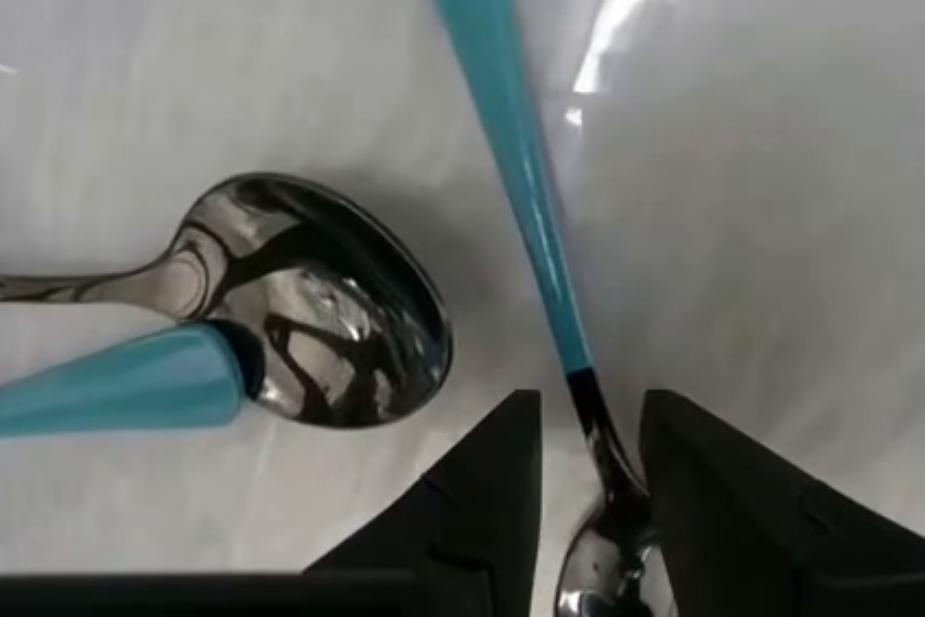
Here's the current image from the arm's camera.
> In this photo, which way should my eyes move to go from the silver spoon @ (x=320, y=322) to the teal-handled spoon @ (x=501, y=136), left or right?
right
> To drag the teal-handled spoon @ (x=501, y=136) away from the silver spoon @ (x=320, y=322), should I pull it leftward in the picture?
no
> If the image is revealed gradually from the bottom up, which of the silver spoon @ (x=320, y=322) or the teal-handled spoon @ (x=501, y=136) appears first?
the silver spoon
